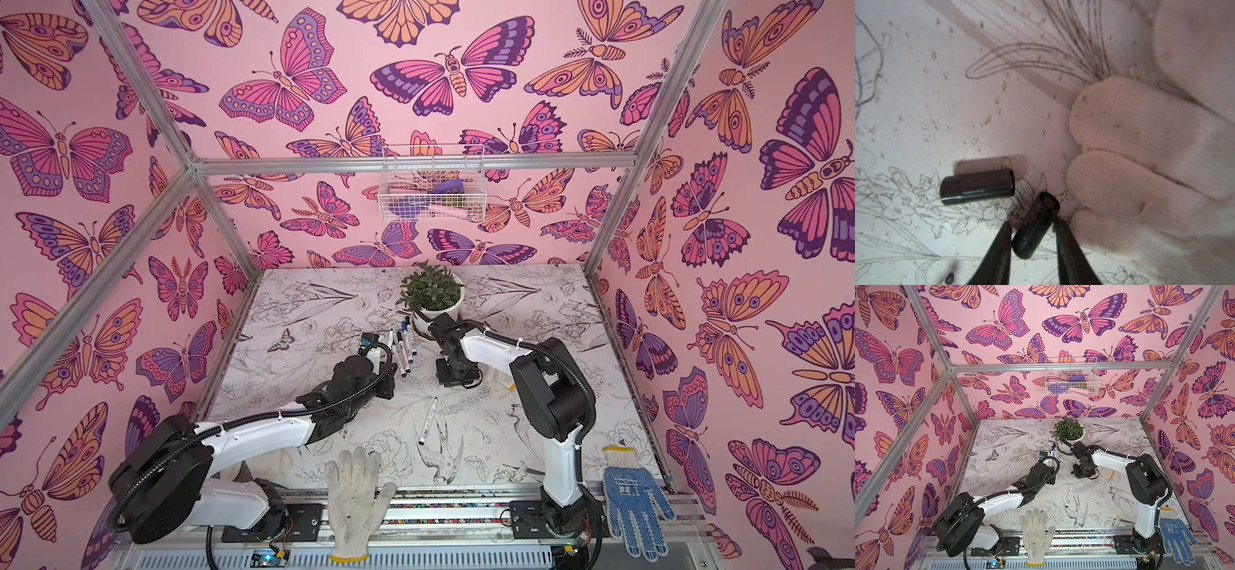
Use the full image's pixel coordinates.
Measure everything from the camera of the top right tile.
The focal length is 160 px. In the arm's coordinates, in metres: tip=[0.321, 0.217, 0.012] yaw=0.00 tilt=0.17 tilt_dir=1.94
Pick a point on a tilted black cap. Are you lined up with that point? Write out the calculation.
Tilted black cap: pixel (1033, 229)
Going straight down, the gripper lands at: (1031, 230)
Offset right in the image ≈ 0.001 m
Offset up in the image ≈ 0.007 m
Image right, in the arm's axes = (cos(yaw), sin(yaw)) = (cos(0.00), sin(0.00)) = (1.000, 0.000)
Image up, in the arm's axes = (-sin(yaw), cos(yaw)) = (0.000, 1.000)
Move = offset right × image right + offset up × image up = 0.001 × (1.000, 0.000) + 0.007 × (0.000, 1.000) = (0.001, 0.007) m
Target = tip + move = (0.321, 0.217) + (0.001, 0.007) = (0.322, 0.224) m
Distance to move = √(0.001² + 0.007²) = 0.007 m
Lined up (within 0.02 m)? 0.007 < 0.02, so yes
